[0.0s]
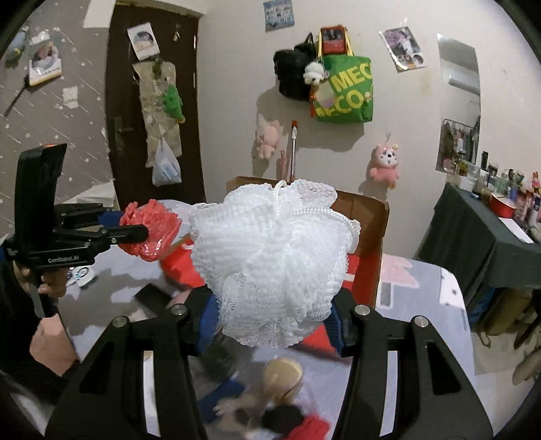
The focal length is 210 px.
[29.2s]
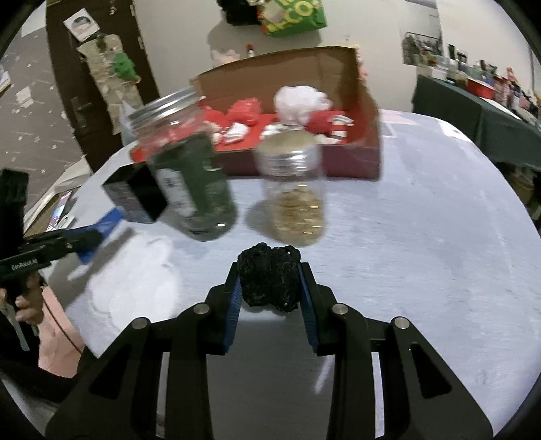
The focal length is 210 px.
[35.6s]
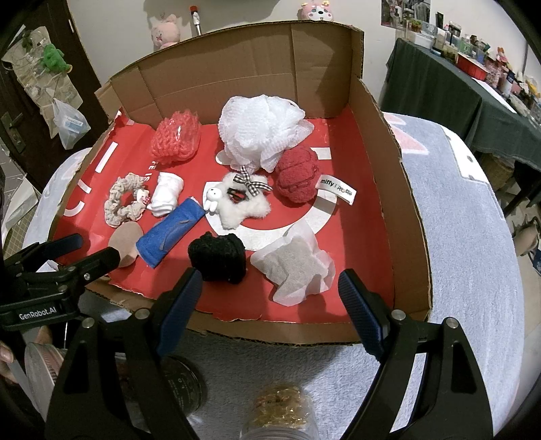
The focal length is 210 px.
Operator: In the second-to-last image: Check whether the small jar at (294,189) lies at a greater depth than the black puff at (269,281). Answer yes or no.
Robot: yes
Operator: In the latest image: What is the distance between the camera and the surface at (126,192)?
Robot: 198 mm
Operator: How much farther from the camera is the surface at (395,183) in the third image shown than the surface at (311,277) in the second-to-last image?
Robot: 22 mm
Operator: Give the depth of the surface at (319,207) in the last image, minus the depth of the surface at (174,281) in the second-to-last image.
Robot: 34 mm
